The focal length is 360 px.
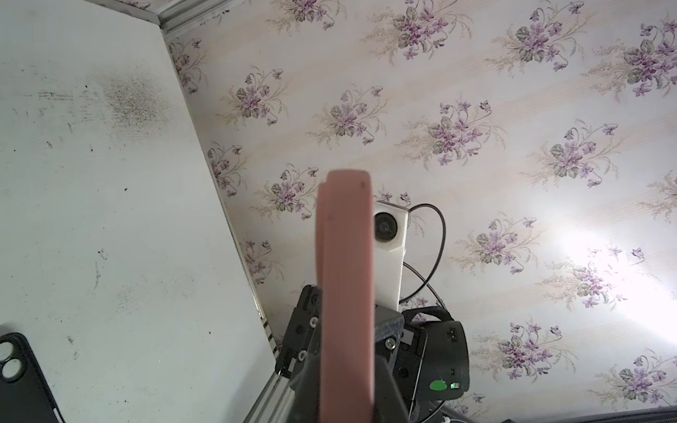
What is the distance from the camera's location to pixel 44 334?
411mm

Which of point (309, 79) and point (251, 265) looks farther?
point (251, 265)

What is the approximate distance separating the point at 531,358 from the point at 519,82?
20.87 inches

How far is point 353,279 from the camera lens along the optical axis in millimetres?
74

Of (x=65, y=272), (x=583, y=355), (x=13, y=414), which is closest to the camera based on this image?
(x=13, y=414)

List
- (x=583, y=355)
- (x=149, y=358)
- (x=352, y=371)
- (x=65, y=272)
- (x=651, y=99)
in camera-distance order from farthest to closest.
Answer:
(x=583, y=355), (x=651, y=99), (x=149, y=358), (x=65, y=272), (x=352, y=371)

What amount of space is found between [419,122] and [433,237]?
228 mm

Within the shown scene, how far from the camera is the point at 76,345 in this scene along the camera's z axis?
1.436 ft

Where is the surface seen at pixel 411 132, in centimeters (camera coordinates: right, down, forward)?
(15.0, -15.4, 72.4)

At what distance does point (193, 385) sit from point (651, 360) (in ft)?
2.754

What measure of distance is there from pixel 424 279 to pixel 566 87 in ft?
1.458

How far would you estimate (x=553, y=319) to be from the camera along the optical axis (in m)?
0.747

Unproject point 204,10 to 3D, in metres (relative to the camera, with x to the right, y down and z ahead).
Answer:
(-0.284, -0.401, 0.734)

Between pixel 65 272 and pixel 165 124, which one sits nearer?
pixel 65 272

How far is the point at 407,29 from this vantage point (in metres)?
0.675

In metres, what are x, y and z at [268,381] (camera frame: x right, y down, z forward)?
(-0.140, 0.314, 0.767)

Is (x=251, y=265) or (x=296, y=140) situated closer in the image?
(x=296, y=140)

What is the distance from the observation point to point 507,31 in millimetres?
639

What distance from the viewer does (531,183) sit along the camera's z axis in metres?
0.697

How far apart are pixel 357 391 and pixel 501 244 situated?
2.435ft

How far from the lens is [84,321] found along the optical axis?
1.483 ft

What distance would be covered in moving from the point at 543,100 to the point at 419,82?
9.23 inches

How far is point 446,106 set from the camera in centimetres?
69.6
